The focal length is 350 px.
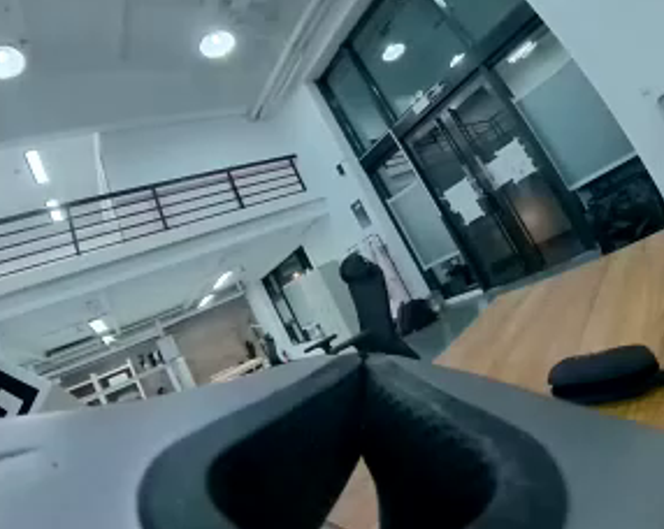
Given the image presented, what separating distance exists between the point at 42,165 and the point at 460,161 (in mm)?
6208

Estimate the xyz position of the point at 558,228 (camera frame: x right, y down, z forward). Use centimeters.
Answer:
(243.7, -30.6, 334.1)

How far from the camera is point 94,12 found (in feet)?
11.03

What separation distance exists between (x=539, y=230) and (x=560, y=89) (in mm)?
1567

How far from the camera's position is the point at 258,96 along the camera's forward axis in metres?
5.61

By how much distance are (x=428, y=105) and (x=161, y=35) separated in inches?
154.59

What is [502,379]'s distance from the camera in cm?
63.9

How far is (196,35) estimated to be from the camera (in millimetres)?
4359

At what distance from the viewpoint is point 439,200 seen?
14.449 ft

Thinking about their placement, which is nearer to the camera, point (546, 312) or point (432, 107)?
point (546, 312)

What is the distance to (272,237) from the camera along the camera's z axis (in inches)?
219.20

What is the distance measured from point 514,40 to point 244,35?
3.95 metres

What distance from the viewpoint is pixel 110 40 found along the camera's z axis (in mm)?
3835

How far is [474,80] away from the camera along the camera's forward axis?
3.36 meters

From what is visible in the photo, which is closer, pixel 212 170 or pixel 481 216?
pixel 481 216

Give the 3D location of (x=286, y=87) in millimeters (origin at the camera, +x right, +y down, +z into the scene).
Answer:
(-796, -2871, 5254)

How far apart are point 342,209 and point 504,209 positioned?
8.335 feet

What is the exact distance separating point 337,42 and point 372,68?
0.66 m

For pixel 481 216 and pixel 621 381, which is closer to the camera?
pixel 621 381

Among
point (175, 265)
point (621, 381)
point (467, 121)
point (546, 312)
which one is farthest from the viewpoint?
point (175, 265)

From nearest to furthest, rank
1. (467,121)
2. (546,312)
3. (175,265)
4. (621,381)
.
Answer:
1. (621,381)
2. (546,312)
3. (467,121)
4. (175,265)

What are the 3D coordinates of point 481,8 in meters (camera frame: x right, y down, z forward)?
(1.622, -2.755, 2.945)

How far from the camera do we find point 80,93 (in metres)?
4.22
